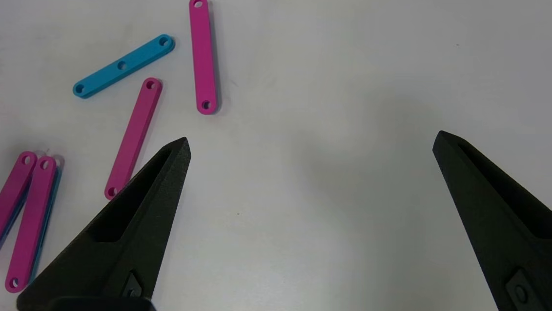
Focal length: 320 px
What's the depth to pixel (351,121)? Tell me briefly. About 29.9 centimetres from the camera.
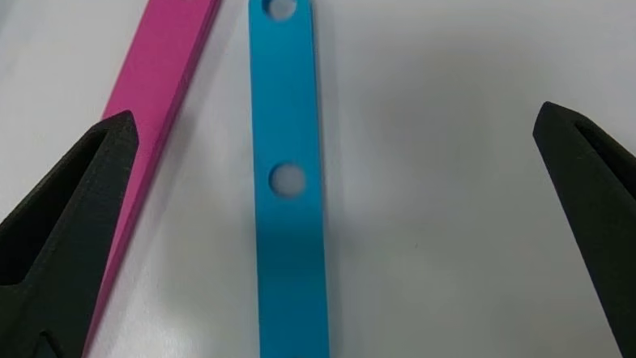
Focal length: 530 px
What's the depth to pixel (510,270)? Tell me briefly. About 14.8 centimetres from the camera.
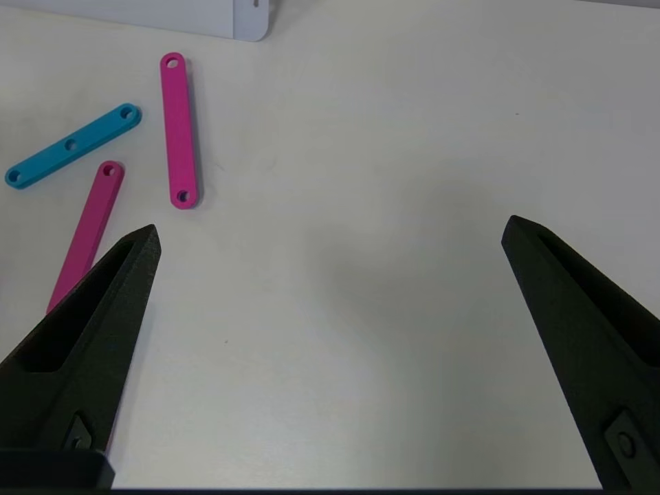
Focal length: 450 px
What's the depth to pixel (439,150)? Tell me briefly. About 33.2 centimetres from the camera.
